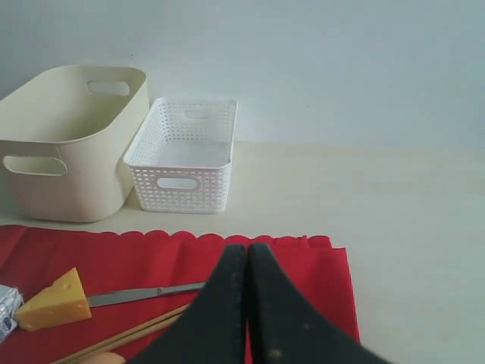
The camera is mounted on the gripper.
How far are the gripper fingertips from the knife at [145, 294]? 35.6 centimetres
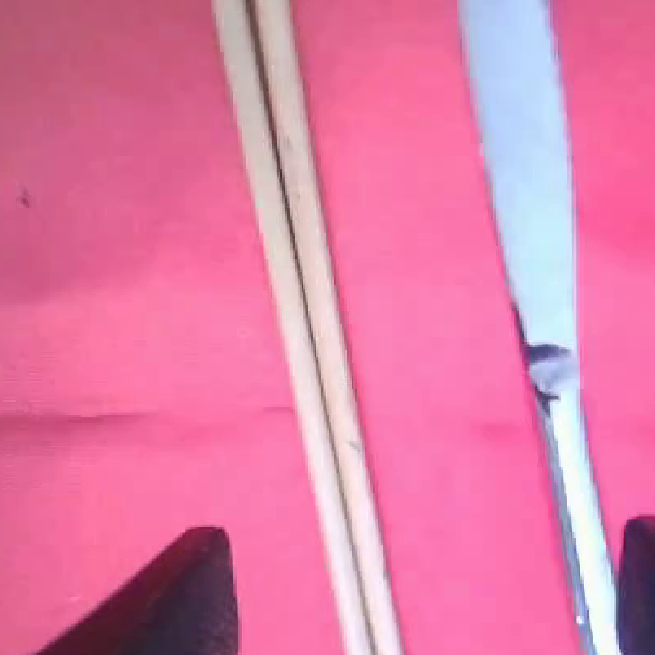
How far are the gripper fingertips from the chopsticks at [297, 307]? 6.9 centimetres
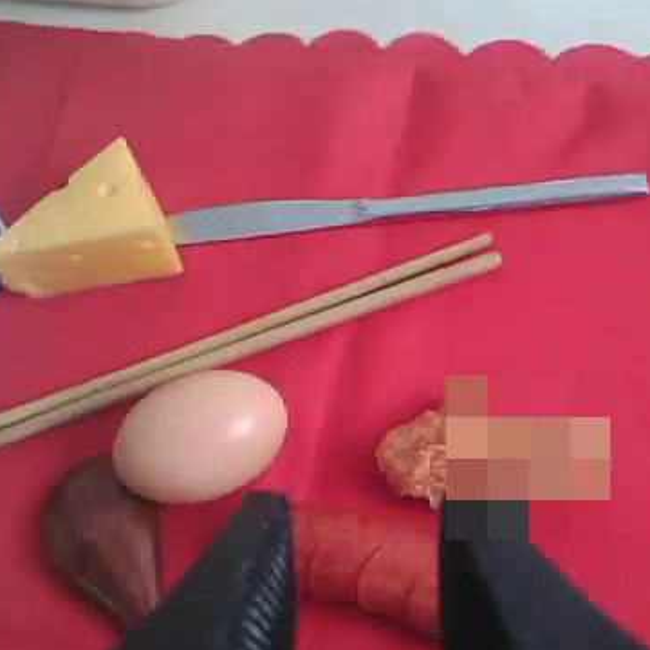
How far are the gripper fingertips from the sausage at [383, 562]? 15.4 centimetres
